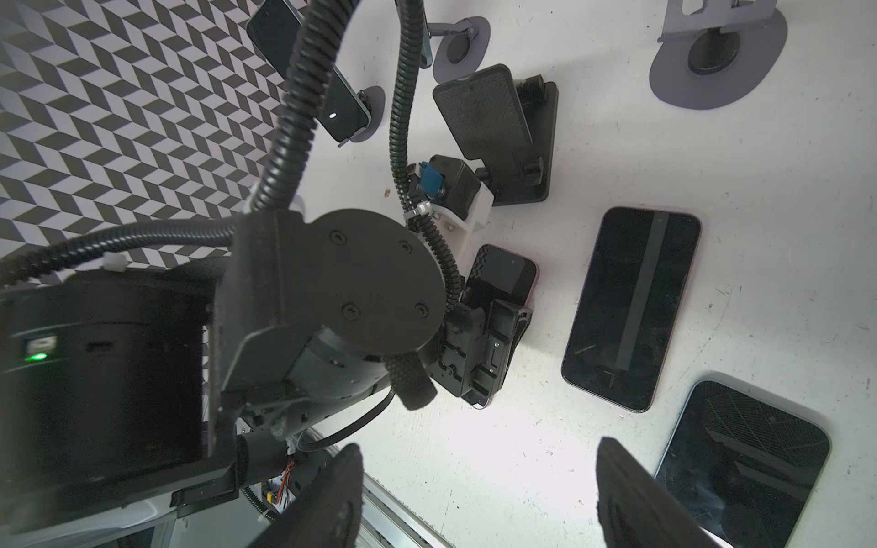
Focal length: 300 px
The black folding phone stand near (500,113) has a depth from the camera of 23.9 centimetres.
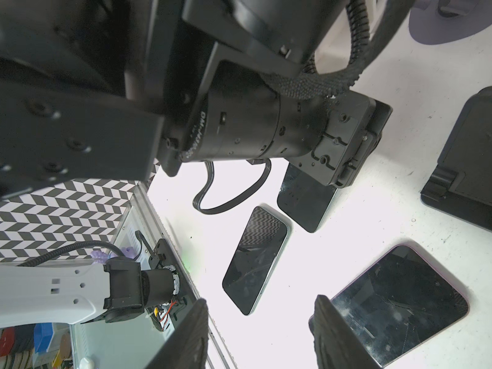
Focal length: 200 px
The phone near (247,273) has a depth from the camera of 31.9 centimetres.
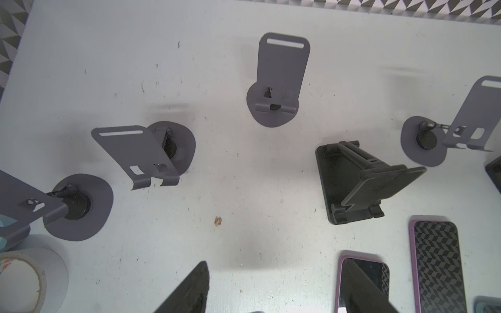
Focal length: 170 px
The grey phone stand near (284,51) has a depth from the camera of 19.6 centimetres.
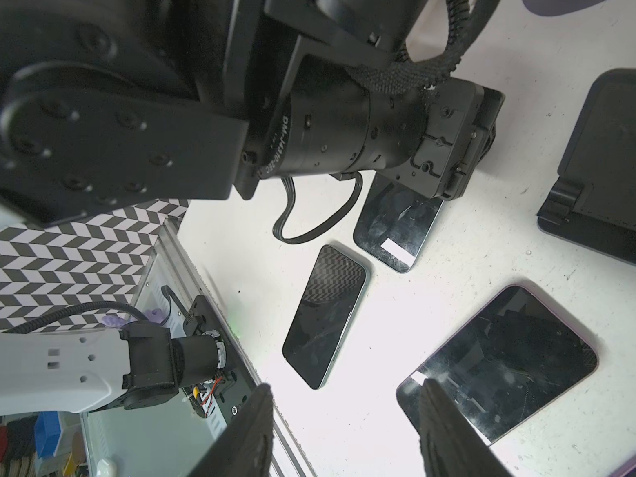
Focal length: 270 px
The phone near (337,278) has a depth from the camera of 30.9 centimetres.
